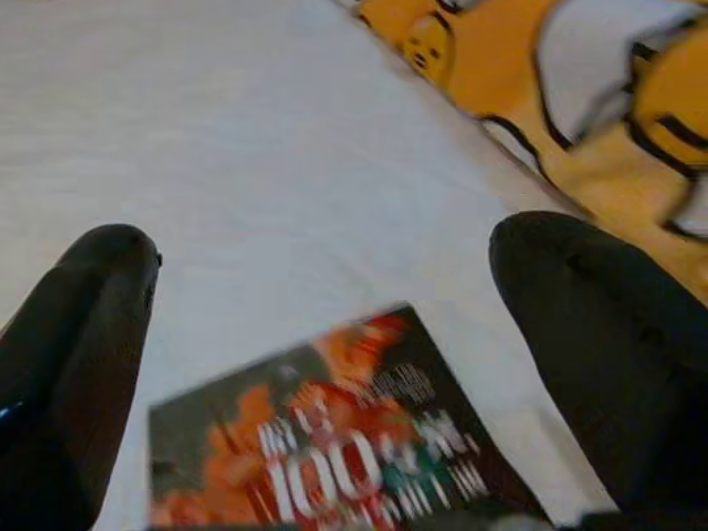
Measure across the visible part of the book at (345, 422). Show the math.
Real size ~ 14.4 cm
Opposite edges: (150, 440), (473, 411)
Size in the image = sqrt((473 - 150)**2 + (440 - 411)**2) = 324 px
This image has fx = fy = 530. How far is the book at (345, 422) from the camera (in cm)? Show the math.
Distance from the camera = focal length * real size / size in the image = 530 * 14.4 / 324 = 23.6 cm
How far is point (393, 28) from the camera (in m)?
0.545
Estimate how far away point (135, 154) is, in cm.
47.9
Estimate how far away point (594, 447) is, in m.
0.077
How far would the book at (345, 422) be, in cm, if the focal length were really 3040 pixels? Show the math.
Distance from the camera = focal length * real size / size in the image = 3040 * 14.4 / 324 = 135.1 cm
